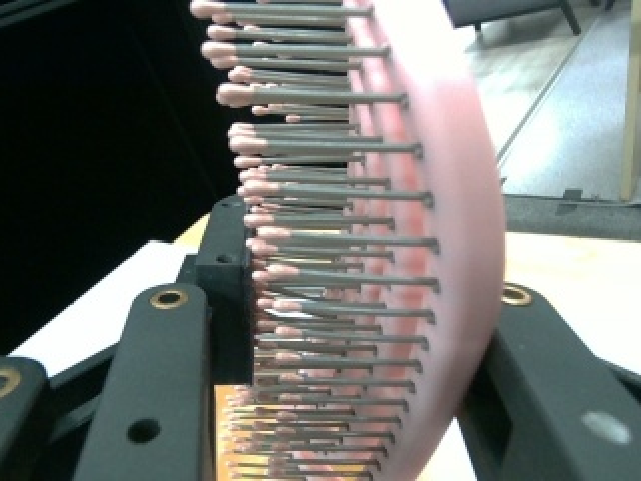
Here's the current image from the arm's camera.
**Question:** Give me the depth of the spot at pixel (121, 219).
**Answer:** 112.2cm

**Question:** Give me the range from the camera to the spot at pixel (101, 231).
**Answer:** 108.9cm

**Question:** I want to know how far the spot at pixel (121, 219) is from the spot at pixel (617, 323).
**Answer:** 111.2cm

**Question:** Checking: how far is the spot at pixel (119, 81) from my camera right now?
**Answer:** 106.7cm

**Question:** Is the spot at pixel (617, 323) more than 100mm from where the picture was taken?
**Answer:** Yes

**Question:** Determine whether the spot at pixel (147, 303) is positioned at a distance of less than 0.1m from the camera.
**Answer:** Yes

